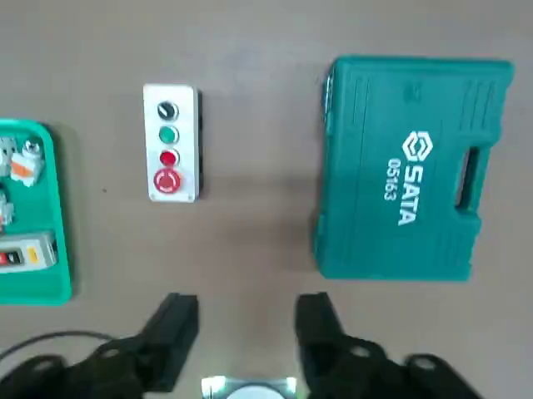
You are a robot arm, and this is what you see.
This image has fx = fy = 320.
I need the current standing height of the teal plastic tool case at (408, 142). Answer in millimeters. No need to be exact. 70 mm
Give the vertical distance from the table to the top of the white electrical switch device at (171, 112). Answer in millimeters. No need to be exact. 86 mm
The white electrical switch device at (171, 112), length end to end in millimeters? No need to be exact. 168 mm
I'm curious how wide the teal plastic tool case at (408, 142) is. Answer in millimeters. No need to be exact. 262 mm
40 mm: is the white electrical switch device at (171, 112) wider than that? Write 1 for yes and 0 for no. 1
